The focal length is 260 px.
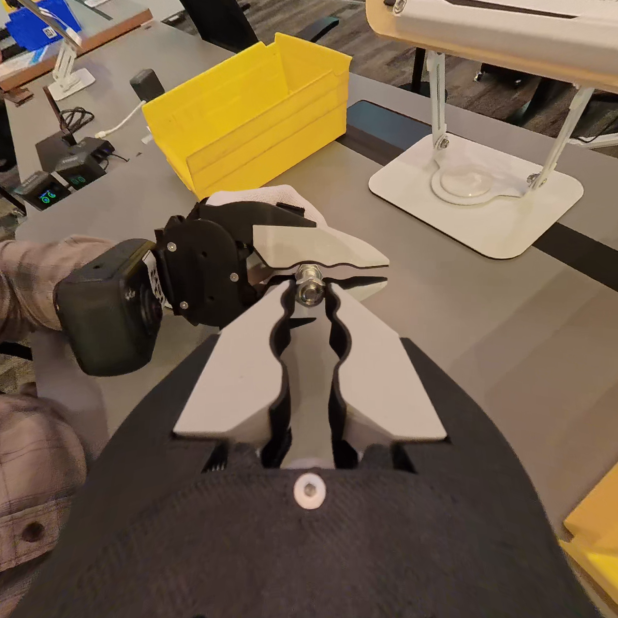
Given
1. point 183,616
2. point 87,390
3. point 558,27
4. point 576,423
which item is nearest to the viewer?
point 183,616

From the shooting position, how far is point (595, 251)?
0.933ft

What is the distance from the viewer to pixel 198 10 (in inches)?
39.82

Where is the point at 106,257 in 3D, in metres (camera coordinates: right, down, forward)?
(-0.102, -0.026, 0.133)

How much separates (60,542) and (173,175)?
603 mm

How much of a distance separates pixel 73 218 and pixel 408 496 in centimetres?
69.6

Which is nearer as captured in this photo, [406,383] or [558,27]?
[406,383]

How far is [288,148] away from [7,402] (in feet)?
1.511

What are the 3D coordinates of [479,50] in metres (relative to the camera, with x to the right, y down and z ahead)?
(0.144, -0.218, 0.223)

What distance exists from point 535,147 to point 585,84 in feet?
0.731

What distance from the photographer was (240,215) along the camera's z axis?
0.532 ft

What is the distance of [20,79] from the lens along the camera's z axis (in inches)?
45.71

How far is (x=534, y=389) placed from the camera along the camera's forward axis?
235mm

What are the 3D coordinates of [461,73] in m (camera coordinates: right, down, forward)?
(1.019, -1.574, 1.767)

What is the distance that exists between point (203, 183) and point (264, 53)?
1.019 ft

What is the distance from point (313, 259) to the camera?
0.559 feet

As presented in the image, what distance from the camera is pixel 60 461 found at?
0.223m

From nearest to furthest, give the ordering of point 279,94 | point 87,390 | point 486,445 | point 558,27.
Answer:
point 486,445 < point 558,27 < point 87,390 < point 279,94

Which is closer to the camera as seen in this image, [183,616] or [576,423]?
[183,616]

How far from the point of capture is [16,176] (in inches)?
89.57

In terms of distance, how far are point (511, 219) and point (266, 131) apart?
34.6 cm

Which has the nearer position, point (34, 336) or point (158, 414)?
point (158, 414)

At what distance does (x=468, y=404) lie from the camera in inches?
2.78
